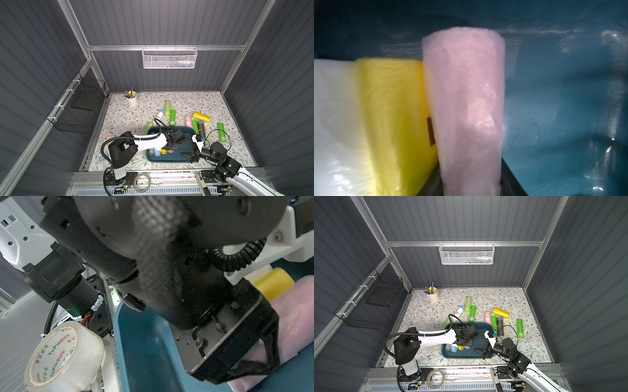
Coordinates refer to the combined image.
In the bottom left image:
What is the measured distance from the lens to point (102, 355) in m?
0.381

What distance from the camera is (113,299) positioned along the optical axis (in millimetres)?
489

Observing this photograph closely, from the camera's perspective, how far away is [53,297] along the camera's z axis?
439 mm

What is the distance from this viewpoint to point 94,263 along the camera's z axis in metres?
0.127

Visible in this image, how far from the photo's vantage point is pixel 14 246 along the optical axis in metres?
0.374

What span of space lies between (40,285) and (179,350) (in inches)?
13.04

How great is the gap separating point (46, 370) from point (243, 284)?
0.350 m

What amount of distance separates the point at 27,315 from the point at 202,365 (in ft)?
2.059

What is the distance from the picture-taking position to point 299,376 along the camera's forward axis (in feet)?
0.642

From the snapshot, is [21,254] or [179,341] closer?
[179,341]

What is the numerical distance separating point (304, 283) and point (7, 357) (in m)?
0.590

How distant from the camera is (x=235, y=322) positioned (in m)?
0.129

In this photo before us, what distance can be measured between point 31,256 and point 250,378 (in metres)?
0.359

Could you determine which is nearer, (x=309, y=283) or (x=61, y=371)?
(x=309, y=283)

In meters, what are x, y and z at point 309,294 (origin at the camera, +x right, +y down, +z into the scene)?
(0.146, 0.001, 0.188)

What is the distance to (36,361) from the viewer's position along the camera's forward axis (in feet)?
1.263

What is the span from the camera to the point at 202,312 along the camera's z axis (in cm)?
14.6

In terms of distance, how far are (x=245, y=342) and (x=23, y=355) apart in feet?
1.686

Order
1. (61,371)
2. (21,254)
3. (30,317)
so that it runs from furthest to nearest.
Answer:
(30,317) > (21,254) > (61,371)

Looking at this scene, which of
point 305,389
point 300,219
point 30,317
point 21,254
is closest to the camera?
point 300,219

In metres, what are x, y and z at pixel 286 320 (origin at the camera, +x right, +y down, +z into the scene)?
(0.119, 0.023, 0.187)

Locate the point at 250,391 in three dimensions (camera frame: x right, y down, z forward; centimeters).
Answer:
(9.6, 9.2, 21.8)
